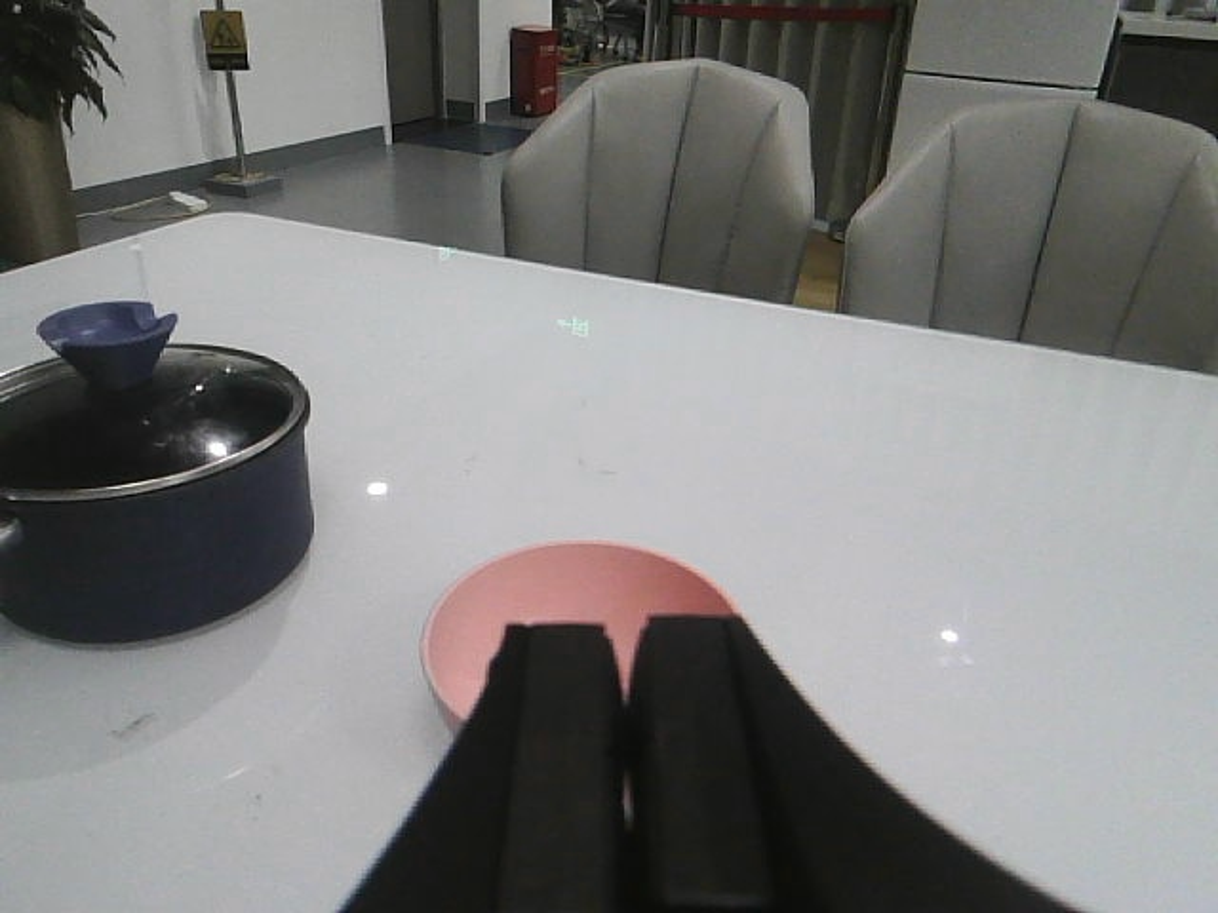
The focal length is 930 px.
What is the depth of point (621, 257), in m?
1.486
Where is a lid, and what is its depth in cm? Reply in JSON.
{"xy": [78, 438], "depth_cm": 43.7}
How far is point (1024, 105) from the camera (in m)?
1.242
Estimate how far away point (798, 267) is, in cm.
129.6
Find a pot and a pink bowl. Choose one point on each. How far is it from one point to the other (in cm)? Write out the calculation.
Pot: at (158, 508), depth ≈ 41.8 cm
Pink bowl: at (606, 584), depth ≈ 44.3 cm
Difference across the image ≈ 20.2 cm
Depth difference = 44.3 - 41.8 = 2.5 cm
Straight-line distance = √(difference across the image² + depth difference²) = √(20.2² + 2.5²) = 20.4 cm
